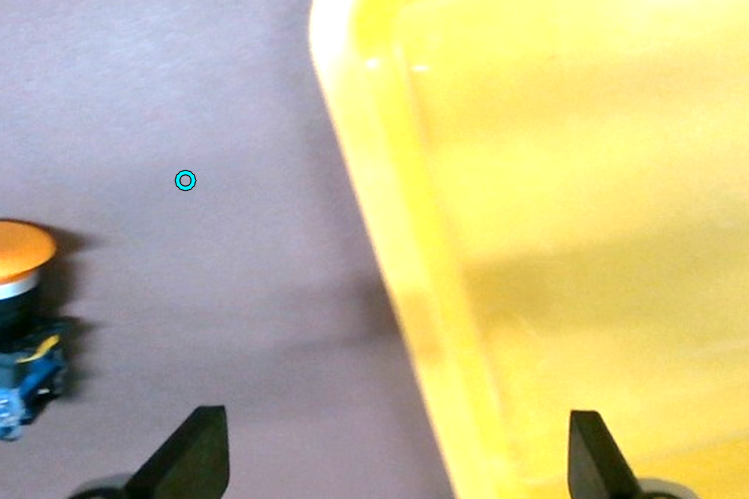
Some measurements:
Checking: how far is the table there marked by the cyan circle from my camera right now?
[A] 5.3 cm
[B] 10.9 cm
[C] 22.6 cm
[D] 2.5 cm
C
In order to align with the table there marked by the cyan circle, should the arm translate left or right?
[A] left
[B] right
A
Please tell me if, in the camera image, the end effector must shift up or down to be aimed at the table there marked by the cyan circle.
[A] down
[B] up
B
